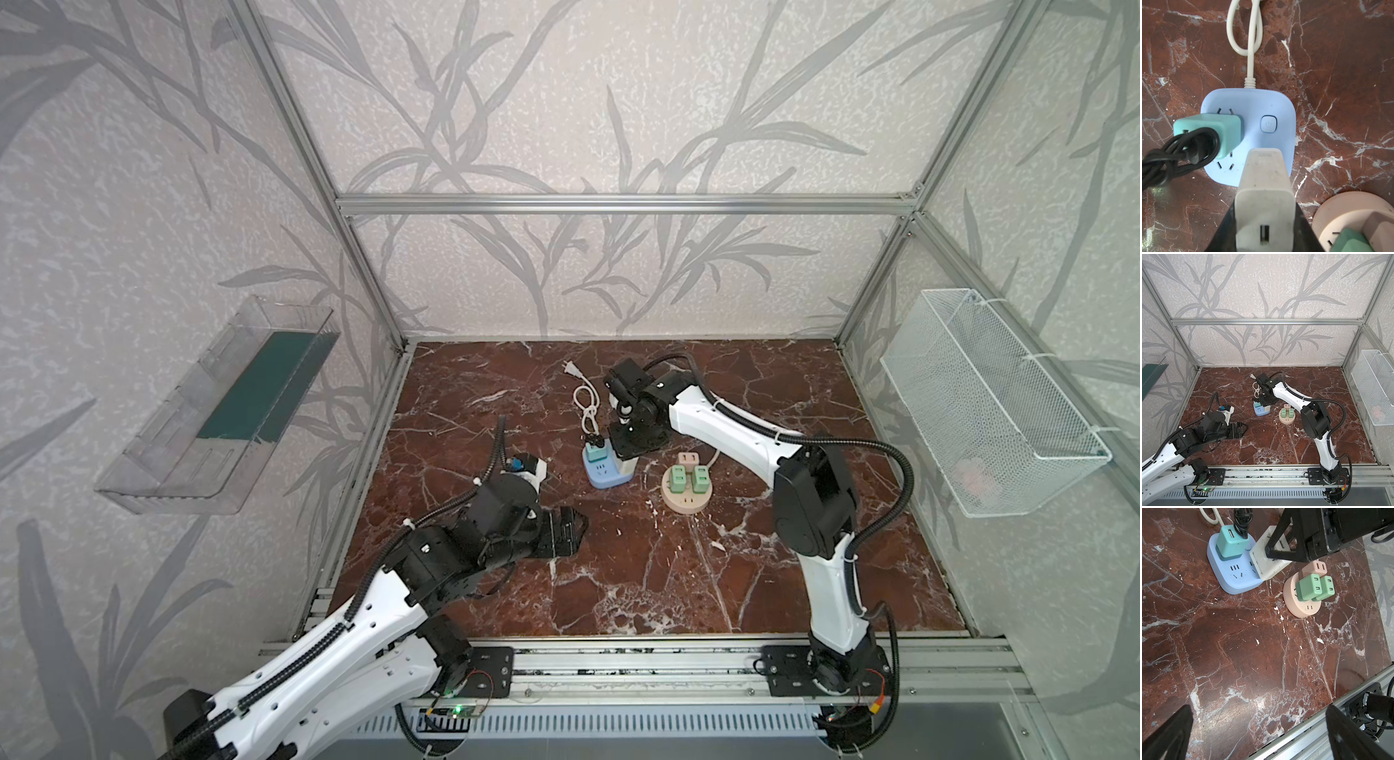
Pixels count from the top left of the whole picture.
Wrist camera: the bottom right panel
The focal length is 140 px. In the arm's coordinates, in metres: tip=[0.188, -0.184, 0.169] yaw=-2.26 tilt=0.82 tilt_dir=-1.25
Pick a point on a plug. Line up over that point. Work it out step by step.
Plug: at (1267, 560)
Spot straight below the gripper: (1210, 685)
Gap right in the image ≈ 0.061 m
Gap up in the image ≈ 0.184 m
Image right, in the arm's axes = (cos(yaw), sin(yaw)) = (cos(-2.26), sin(-2.26)) = (-0.636, -0.772)
Image up, in the arm's axes = (-sin(yaw), cos(yaw)) = (0.772, -0.636)
Move = gap right × image right + gap up × image up = 0.061 × (-0.636, -0.772) + 0.184 × (0.772, -0.636) = (0.103, -0.164) m
Target = tip + move = (0.188, -0.184) + (0.103, -0.164) = (0.291, -0.348) m
Length of the move = √(0.103² + (-0.164)²) = 0.194 m
Lined up to begin with (within 0.02 m)? 0.194 ≥ 0.02, so no
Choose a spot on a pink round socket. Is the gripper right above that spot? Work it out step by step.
Pink round socket: at (1306, 609)
Spot straight below the gripper: (1210, 685)
Gap right in the image ≈ 0.198 m
Gap up in the image ≈ 0.146 m
Image right, in the arm's axes = (cos(yaw), sin(yaw)) = (cos(-2.26), sin(-2.26)) = (-0.636, -0.772)
Image up, in the arm's axes = (-sin(yaw), cos(yaw)) = (0.772, -0.636)
Move = gap right × image right + gap up × image up = 0.198 × (-0.636, -0.772) + 0.146 × (0.772, -0.636) = (-0.013, -0.246) m
Target = tip + move = (0.188, -0.184) + (-0.013, -0.246) = (0.175, -0.430) m
Length of the move = √((-0.013)² + (-0.246)²) = 0.246 m
Lined up (within 0.02 m)? 0.246 ≥ 0.02, so no
